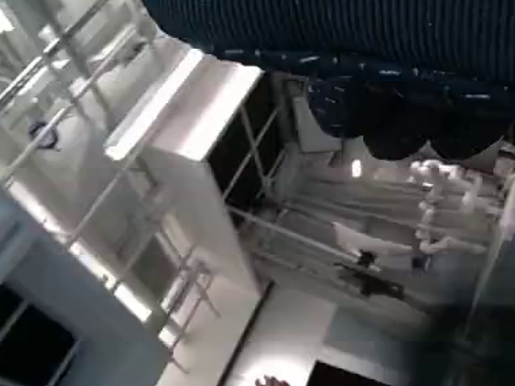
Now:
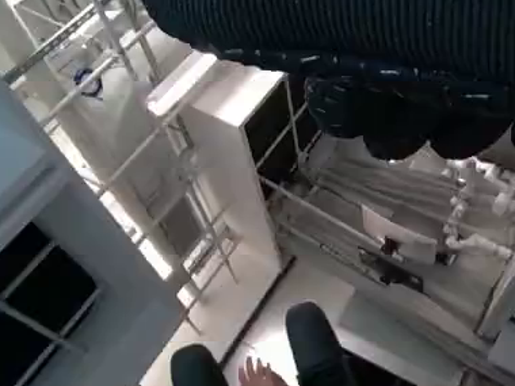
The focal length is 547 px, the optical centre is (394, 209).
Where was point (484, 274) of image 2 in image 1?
[460, 273]
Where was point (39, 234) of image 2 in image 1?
[12, 295]
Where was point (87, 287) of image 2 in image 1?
[66, 342]
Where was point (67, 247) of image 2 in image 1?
[40, 304]
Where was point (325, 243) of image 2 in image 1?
[302, 264]
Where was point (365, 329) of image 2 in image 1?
[353, 345]
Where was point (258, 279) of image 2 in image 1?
[238, 310]
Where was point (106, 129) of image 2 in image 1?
[66, 180]
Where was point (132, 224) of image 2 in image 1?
[103, 271]
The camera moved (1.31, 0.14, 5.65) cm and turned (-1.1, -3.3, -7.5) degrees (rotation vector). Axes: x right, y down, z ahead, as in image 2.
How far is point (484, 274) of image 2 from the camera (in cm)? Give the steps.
Match in image 1: (460, 273)
Lens distortion: small
Corrected for the turn = (460, 273) rotated by (1.1, 3.3, 7.5) degrees = (484, 273)
Parallax in y = 273 − 274 = -1 px, too small to triangulate
Estimated depth ≈ 406.5 cm
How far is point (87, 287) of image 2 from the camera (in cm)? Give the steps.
Match in image 1: (66, 342)
Lens distortion: small
Corrected for the turn = (66, 342) rotated by (1.1, 3.3, 7.5) degrees = (95, 287)
Parallax in x = 95 − 87 = 8 px, too small to triangulate
Estimated depth ≈ 326.0 cm
